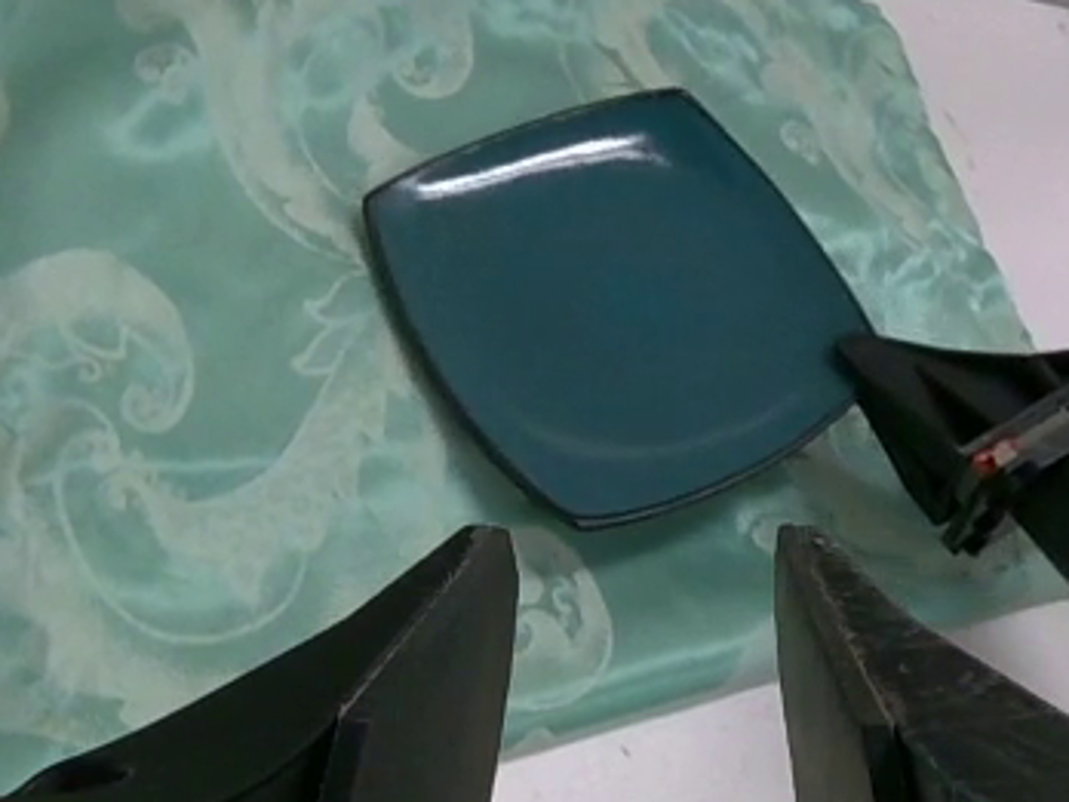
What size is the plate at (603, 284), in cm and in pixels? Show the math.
Physical size: about 18.2 cm
Opposite edges: (528, 126), (720, 490)
Size in the image = sqrt((720 - 528)^2 + (490 - 126)^2) = 412 px
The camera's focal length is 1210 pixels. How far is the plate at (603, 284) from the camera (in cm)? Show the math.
Depth = focal length * physical size / size in the image = 1210 * 18.2 / 412 = 53.5 cm
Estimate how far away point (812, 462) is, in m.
0.544
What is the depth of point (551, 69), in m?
0.569
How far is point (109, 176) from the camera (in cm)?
43.8
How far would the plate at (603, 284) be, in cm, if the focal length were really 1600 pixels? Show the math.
Depth = focal length * physical size / size in the image = 1600 * 18.2 / 412 = 70.7 cm
